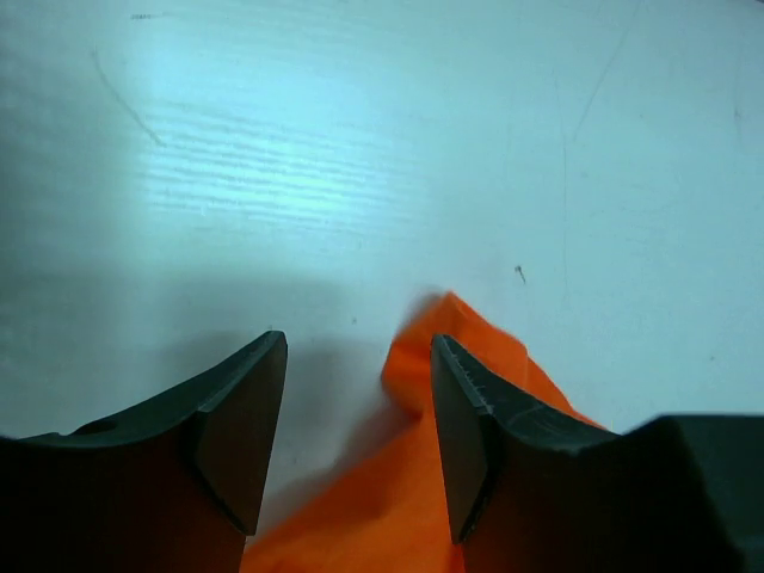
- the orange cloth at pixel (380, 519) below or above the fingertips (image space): below
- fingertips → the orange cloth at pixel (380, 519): 4.1 in
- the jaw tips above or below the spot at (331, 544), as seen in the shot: above
